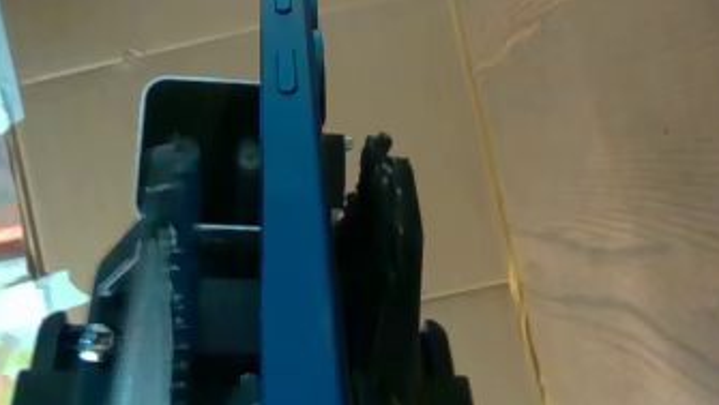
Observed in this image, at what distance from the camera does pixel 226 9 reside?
0.85 metres

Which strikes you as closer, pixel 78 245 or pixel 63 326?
pixel 63 326

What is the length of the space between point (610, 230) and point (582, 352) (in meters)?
0.19

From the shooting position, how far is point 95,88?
2.772 ft

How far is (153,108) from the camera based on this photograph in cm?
18.6

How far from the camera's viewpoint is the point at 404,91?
0.87 metres

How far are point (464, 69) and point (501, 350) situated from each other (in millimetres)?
349

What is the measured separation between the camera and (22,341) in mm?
849

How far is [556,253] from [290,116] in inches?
25.01

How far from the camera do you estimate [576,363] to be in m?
0.71

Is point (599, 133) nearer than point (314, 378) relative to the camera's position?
No

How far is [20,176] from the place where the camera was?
2.765 ft

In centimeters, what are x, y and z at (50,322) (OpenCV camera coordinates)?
(-7.3, 2.9, 16.0)

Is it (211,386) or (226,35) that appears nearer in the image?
(211,386)

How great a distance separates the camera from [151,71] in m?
0.85

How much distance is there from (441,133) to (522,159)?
0.15m

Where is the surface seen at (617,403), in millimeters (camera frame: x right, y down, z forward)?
(215, 170, 616)

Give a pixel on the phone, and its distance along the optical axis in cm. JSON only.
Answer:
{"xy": [284, 114], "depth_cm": 9.3}
